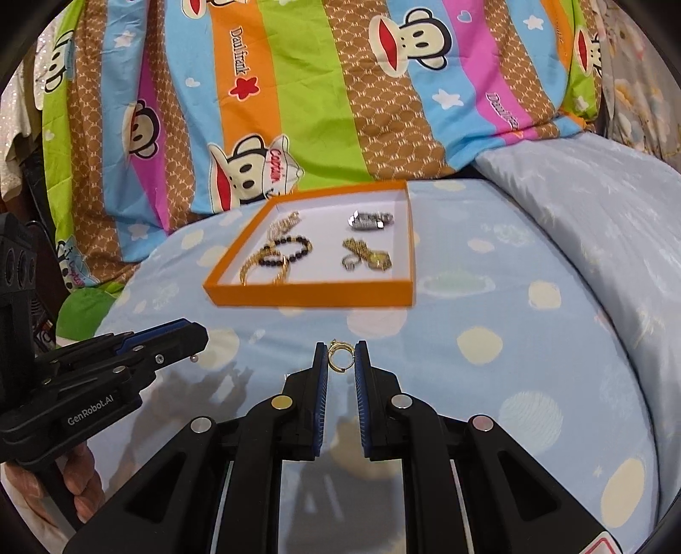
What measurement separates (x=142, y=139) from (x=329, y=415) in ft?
2.642

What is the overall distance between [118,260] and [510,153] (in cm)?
90.5

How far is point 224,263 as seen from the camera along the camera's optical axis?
284mm

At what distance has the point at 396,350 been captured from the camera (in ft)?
0.620

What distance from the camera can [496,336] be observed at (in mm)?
174

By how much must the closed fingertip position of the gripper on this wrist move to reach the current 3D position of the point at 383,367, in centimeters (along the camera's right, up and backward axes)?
(2.8, -2.0, -5.1)

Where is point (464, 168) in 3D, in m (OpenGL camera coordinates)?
(0.218, 0.211, -0.399)

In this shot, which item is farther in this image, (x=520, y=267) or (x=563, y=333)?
(x=520, y=267)

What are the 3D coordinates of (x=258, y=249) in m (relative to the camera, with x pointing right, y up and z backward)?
(-0.110, 0.049, -0.336)

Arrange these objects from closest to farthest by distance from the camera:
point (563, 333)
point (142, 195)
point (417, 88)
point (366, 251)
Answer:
point (563, 333) < point (366, 251) < point (417, 88) < point (142, 195)

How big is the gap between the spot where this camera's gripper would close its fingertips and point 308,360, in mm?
76

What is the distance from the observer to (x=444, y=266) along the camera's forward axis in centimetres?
24.3

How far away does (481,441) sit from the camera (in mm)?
57

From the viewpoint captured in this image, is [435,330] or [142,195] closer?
[435,330]

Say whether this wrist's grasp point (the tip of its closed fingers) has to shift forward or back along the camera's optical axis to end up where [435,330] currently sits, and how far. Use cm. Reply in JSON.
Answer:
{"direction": "forward", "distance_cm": 6.4}

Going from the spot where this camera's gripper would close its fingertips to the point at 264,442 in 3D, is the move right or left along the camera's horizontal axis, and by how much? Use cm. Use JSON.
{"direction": "left", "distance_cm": 2.2}

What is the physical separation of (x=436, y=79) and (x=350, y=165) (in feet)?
0.972

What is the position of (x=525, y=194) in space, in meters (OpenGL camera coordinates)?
(0.237, 0.118, -0.265)

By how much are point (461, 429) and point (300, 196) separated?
0.381 meters

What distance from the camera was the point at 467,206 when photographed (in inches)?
12.53

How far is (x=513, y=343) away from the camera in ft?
0.542

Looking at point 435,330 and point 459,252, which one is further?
point 459,252

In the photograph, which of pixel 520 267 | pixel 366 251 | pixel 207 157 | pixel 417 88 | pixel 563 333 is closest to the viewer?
pixel 563 333

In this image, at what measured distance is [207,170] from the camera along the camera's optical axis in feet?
1.638

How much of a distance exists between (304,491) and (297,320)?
0.143 meters

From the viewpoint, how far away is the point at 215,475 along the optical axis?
56 millimetres

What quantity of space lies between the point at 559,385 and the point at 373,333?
152mm
